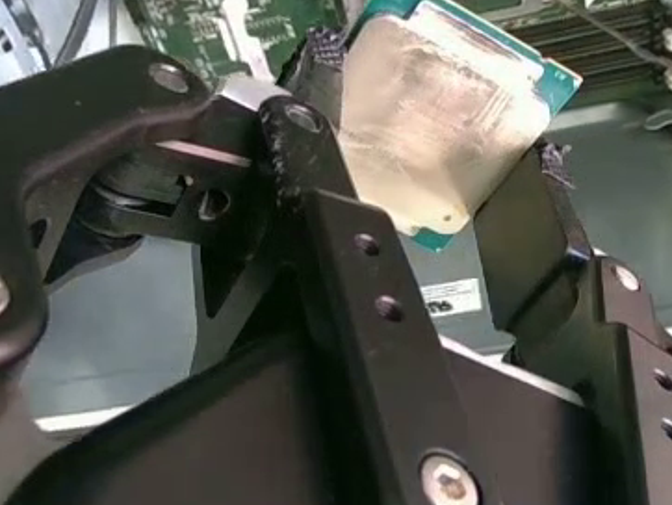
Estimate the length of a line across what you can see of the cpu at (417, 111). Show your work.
True size ~ 4.1 cm
Edges: (341, 66), (511, 166)
Apparent size = sqrt((511 - 341)**2 + (166 - 66)**2) = 197 px
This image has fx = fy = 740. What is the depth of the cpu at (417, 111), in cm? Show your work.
Depth = focal length * true size / apparent size = 740 * 4.1 / 197 = 15.4 cm
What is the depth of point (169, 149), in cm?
10.0
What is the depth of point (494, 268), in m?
0.143
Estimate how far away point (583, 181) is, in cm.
31.3
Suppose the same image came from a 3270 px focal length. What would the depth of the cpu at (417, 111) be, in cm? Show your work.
Depth = focal length * true size / apparent size = 3270 * 4.1 / 197 = 68.1 cm
